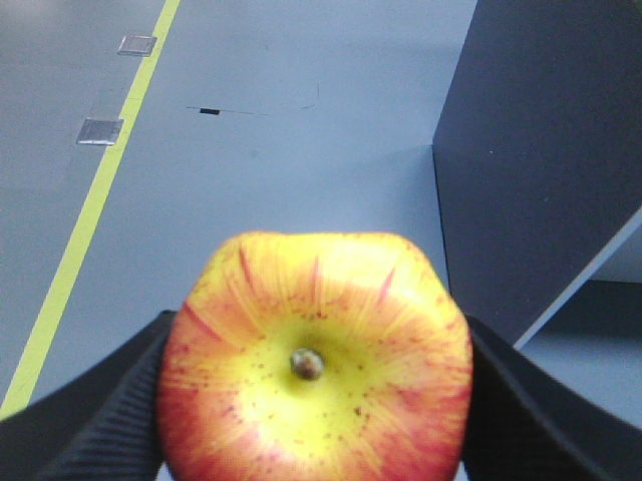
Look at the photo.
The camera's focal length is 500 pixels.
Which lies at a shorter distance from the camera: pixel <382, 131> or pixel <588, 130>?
pixel <588, 130>

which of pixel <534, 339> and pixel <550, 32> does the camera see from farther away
pixel <534, 339>

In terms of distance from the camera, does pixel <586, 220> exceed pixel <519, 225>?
no

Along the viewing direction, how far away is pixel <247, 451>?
9.1 centimeters

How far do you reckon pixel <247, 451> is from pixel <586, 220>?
68.3 centimeters

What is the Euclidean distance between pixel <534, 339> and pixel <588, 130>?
61.5 centimeters

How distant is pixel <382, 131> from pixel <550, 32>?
81.6 centimeters

